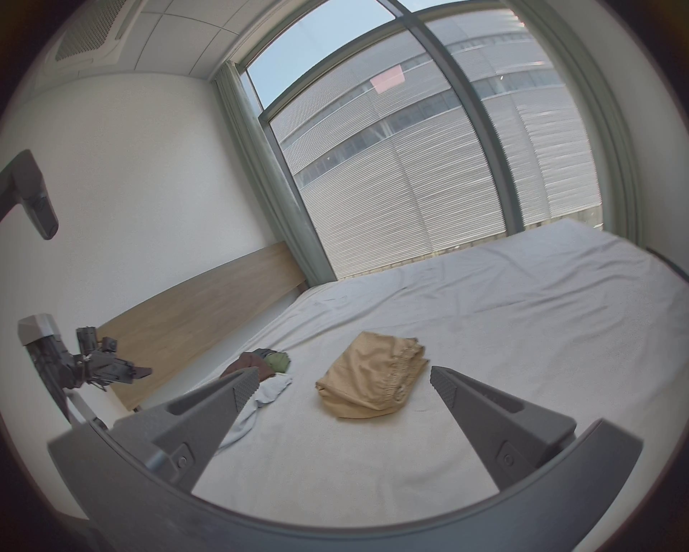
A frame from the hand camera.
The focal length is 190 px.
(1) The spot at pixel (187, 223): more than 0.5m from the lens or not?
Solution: Yes
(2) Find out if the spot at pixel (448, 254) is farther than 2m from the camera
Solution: No
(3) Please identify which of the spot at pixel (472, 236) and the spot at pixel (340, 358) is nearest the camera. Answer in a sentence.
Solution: Comparing the spot at pixel (472, 236) with the spot at pixel (340, 358), the nearer to the camera is the spot at pixel (340, 358).
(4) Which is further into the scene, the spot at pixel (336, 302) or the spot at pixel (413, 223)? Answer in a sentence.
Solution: In this photo, of the spot at pixel (336, 302) and the spot at pixel (413, 223), the more distant one is the spot at pixel (413, 223).
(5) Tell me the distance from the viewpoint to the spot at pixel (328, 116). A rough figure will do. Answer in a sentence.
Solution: From the lens, the spot at pixel (328, 116) is about 1.15m away.
